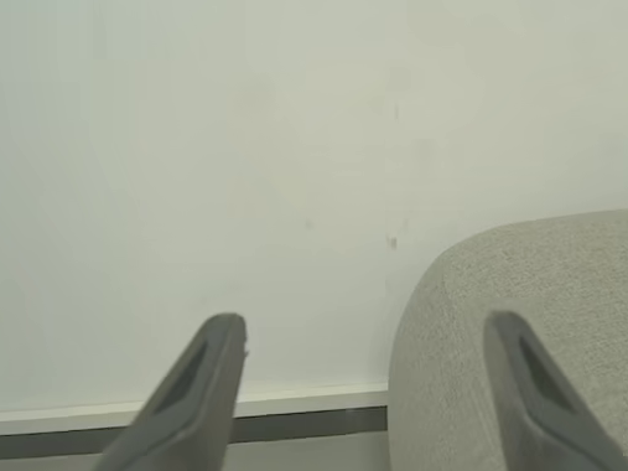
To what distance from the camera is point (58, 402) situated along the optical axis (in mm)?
679

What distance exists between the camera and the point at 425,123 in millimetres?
545

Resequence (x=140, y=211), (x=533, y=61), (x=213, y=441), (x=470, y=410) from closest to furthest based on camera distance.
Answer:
(x=213, y=441)
(x=470, y=410)
(x=533, y=61)
(x=140, y=211)

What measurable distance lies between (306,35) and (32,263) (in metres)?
0.339

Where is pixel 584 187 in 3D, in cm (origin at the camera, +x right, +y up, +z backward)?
(26.0, 4.7, -56.3)

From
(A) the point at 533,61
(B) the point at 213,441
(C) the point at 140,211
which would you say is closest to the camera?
(B) the point at 213,441

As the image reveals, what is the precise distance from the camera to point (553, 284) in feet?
1.123

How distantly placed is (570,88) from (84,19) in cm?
40.9

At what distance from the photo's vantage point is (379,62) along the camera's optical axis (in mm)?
526

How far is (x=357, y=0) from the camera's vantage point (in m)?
0.509

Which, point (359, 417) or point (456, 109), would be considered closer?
point (456, 109)

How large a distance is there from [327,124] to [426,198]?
115mm

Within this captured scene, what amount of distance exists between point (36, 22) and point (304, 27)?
21.2 cm

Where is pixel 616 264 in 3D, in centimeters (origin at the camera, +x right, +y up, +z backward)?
(18.3, -1.6, -34.6)

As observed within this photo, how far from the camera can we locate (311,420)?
67.6 centimetres

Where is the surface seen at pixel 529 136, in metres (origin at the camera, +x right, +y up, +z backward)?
(0.197, 0.091, -0.546)

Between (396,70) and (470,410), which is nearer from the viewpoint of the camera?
(470,410)

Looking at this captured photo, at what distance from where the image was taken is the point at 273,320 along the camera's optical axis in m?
0.631

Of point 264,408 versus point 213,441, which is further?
point 264,408

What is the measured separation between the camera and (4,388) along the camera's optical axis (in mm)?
674

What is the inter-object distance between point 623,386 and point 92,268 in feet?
1.657

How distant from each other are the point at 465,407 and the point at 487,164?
1.013 ft

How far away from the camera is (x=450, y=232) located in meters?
0.585
